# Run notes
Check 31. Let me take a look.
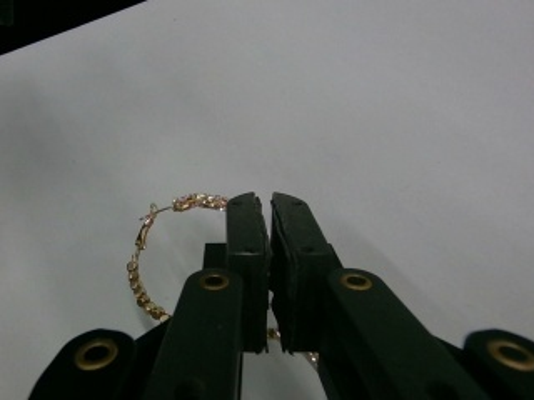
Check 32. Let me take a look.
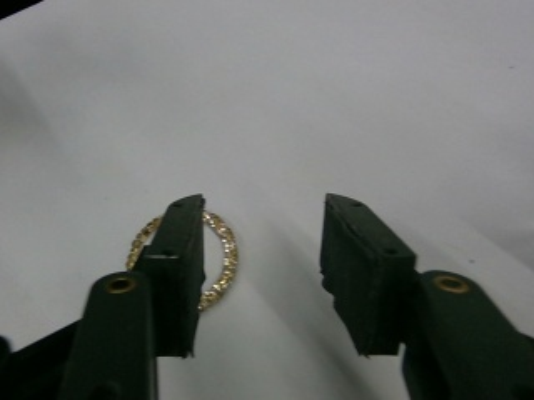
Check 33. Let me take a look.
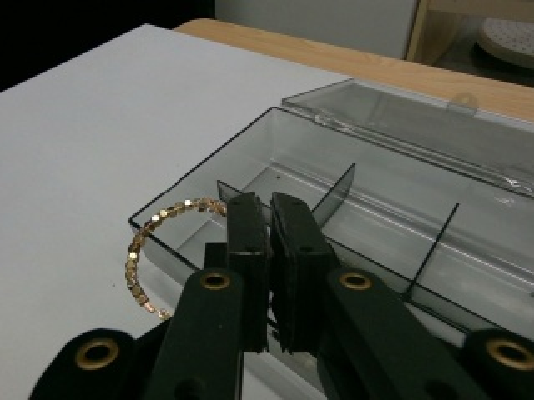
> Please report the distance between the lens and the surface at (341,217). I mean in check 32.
3.4 inches
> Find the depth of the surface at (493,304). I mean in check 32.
2.6 inches
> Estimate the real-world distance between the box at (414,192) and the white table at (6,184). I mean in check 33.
11.3 inches
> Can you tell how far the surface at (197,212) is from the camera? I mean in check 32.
3.5 inches
